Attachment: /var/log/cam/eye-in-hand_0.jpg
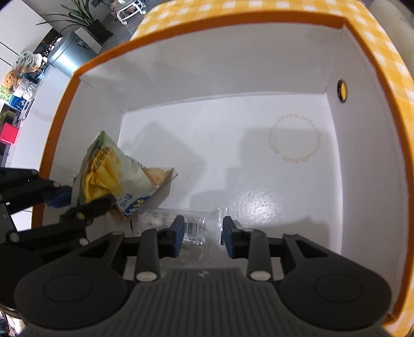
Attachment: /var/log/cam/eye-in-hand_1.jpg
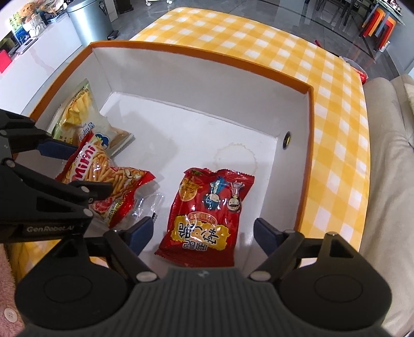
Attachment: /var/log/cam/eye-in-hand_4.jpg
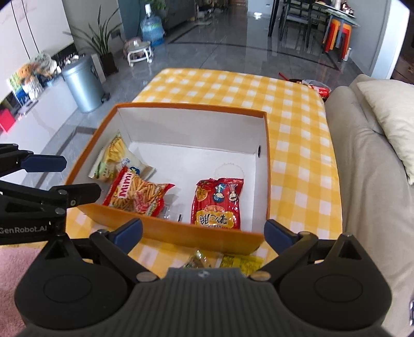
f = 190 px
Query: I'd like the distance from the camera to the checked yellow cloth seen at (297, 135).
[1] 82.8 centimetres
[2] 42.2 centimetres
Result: 2
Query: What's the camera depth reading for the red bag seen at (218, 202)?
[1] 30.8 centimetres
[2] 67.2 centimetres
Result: 1
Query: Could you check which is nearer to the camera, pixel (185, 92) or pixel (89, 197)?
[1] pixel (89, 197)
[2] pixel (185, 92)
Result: 1
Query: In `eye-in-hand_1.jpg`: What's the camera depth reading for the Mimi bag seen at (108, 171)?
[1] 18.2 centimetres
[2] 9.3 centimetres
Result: 1
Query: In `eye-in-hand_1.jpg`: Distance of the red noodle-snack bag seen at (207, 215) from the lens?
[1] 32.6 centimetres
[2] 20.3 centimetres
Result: 2
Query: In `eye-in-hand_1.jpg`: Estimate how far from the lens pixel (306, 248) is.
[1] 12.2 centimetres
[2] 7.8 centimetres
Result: 2
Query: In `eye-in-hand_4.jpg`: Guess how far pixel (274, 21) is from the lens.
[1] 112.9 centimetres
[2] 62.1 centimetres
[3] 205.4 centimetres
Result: 3
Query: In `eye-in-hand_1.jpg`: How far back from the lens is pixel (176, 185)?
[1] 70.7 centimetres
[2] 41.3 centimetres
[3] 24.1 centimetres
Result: 3
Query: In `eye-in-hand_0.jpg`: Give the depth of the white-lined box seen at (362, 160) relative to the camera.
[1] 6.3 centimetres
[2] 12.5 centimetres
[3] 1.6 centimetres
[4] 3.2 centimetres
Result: 2
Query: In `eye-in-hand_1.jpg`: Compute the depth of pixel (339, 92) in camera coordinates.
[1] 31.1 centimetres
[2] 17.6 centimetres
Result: 1
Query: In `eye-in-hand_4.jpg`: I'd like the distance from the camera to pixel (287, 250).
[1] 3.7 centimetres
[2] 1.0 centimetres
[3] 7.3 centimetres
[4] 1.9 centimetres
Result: 3
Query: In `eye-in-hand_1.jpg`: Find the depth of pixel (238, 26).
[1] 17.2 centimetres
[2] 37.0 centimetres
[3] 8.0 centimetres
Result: 2
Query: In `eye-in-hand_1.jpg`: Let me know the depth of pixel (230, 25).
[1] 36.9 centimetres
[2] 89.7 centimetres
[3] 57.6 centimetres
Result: 1
